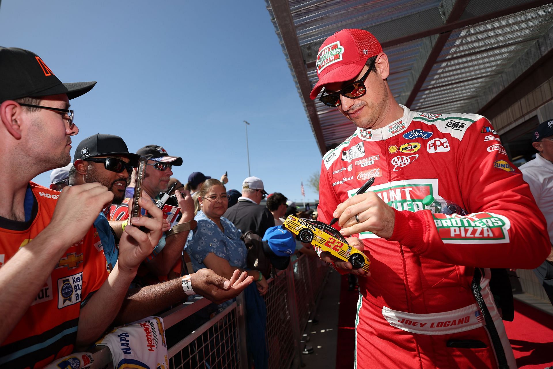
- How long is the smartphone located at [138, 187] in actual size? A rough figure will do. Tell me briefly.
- About 16 cm.
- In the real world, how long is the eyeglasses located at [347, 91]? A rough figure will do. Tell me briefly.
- I'd guess 18 cm.
